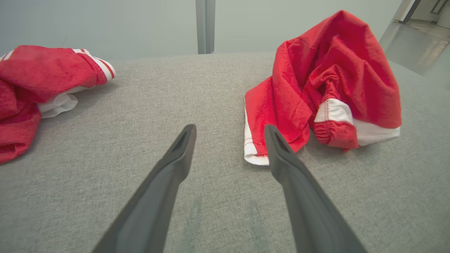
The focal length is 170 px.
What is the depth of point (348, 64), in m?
0.161
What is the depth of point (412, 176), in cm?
17.9
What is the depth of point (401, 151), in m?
0.201
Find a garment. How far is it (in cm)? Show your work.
Location: (328, 92)
Edge pixels: (305, 32), (325, 144)
Apparent span = √((325 − 305)² + (144 − 32)²) = 114 px
Physical span ≈ 12.3 cm
Distance from the camera = focal length × physical span / apparent span = 170 × 12.3 / 114 = 18.3 cm
